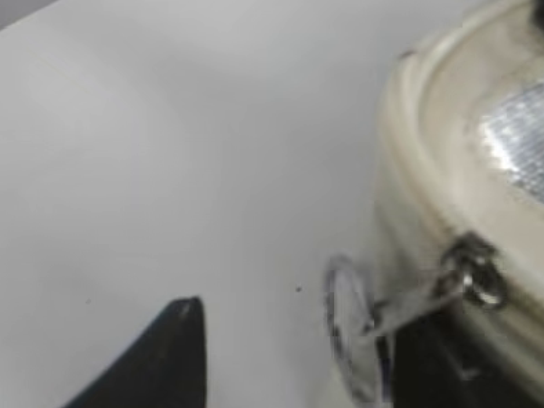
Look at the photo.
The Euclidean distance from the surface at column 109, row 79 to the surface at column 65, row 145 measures 4.6 cm.
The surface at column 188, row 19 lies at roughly 36.0 cm from the camera.
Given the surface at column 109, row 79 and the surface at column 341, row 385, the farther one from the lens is the surface at column 109, row 79.
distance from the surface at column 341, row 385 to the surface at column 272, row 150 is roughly 11.0 cm
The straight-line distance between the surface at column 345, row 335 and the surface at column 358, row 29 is 18.1 cm.
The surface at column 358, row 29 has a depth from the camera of 35.6 cm.
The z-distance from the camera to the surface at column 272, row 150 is 30.2 cm.
